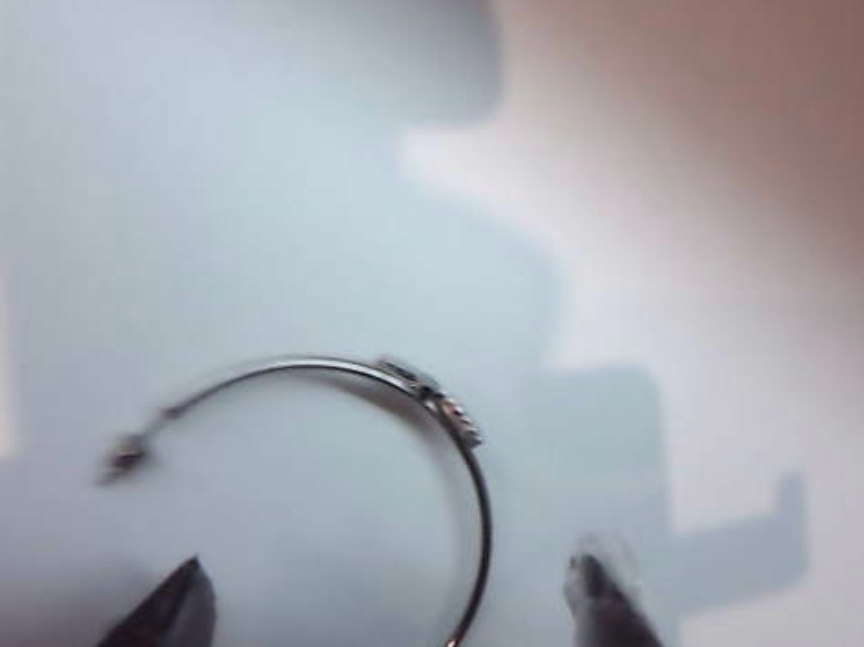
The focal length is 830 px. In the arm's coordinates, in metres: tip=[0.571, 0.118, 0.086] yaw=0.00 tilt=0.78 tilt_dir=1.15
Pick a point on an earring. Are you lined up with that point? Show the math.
Earring: pixel (454, 418)
Spot straight below the gripper: (343, 520)
Error right in the picture ≈ 0.017 m
Error up in the picture ≈ 0.015 m
Picture right, in the arm's axes = (cos(yaw), sin(yaw)) = (cos(0.00), sin(0.00)) = (1.000, 0.000)
Picture up, in the arm's axes = (-sin(yaw), cos(yaw)) = (0.000, 1.000)
Move = error right · picture right + error up · picture up = 0.017 · (1.000, 0.000) + 0.015 · (0.000, 1.000) = (0.017, 0.015) m
Goal = tip + move = (0.571, 0.118) + (0.017, 0.015) = (0.588, 0.133) m
Distance to move = √(0.017² + 0.015²) = 0.023 m
Lined up (within 0.02 m)? 0.023 ≥ 0.02, so no
